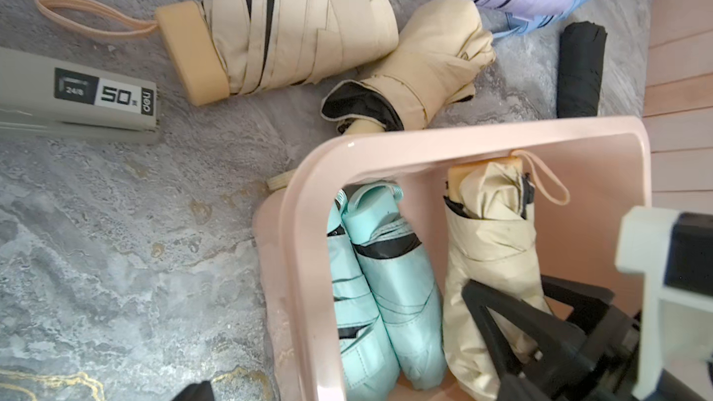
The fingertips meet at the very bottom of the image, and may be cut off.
**The cream fabric seen at <492, 255> closer than 400 mm to the fingertips? (yes/no)**
yes

